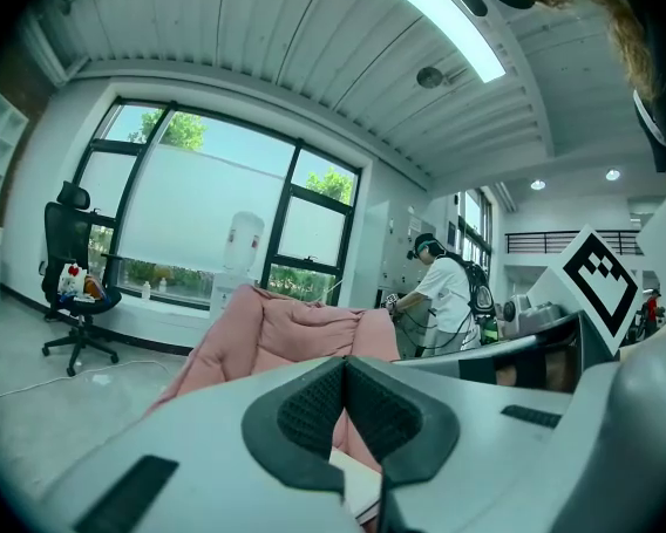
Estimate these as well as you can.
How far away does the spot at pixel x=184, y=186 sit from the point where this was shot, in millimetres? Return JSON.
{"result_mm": 1460}

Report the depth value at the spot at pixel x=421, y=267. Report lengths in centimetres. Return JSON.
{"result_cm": 199.6}

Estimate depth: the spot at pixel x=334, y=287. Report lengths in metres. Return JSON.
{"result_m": 2.322}

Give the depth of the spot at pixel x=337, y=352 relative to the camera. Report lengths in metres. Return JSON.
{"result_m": 0.607}

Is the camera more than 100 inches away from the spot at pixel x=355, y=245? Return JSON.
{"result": false}

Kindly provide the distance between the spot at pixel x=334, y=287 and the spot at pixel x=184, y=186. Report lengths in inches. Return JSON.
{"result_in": 82.7}

